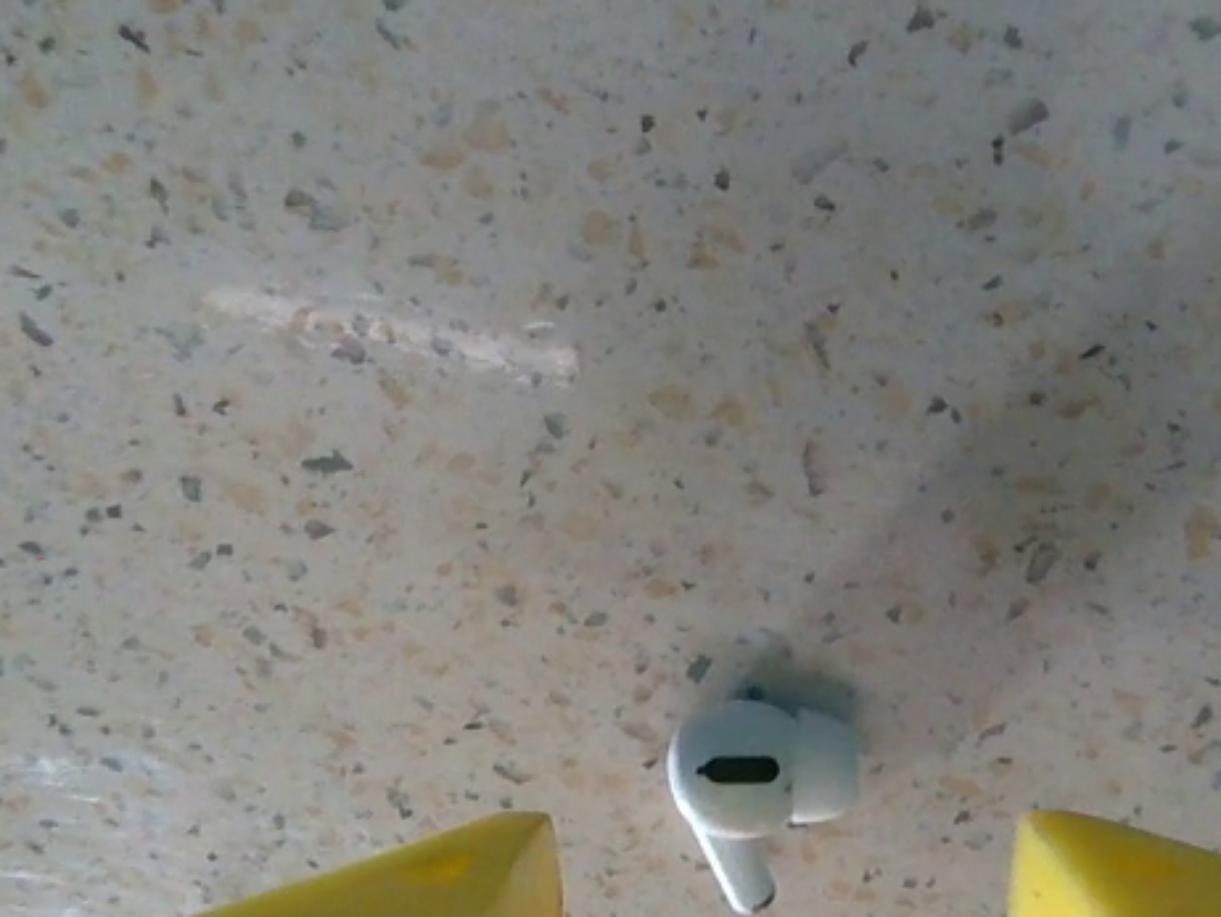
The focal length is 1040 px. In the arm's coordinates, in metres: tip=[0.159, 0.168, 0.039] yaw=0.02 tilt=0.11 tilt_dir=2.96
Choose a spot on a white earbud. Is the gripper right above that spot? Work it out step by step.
White earbud: at (759, 786)
Spot straight below the gripper: (807, 669)
Gap right in the picture ≈ -0.004 m
Gap up in the picture ≈ -0.009 m
Picture right, in the arm's axes = (cos(yaw), sin(yaw)) = (cos(0.02), sin(0.02)) = (1.000, 0.020)
Picture up, in the arm's axes = (-sin(yaw), cos(yaw)) = (-0.020, 1.000)
Move = gap right × picture right + gap up × picture up = -0.004 × (1.000, 0.020) + (-0.009) × (-0.020, 1.000) = (-0.004, -0.009) m
New position = tip + move = (0.159, 0.168) + (-0.004, -0.009) = (0.155, 0.159) m
Length of the move = √((-0.004)² + (-0.009)²) = 0.010 m
Lined up (within 0.02 m)? 0.010 < 0.02, so yes
